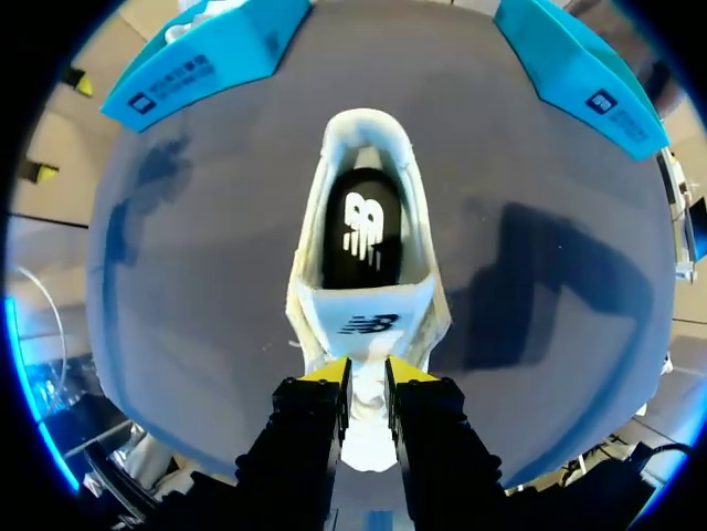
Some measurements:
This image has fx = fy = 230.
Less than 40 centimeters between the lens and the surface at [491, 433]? Yes.
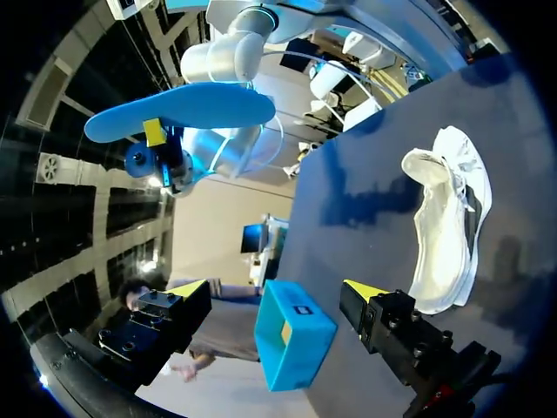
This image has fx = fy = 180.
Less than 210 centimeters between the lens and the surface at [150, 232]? No.
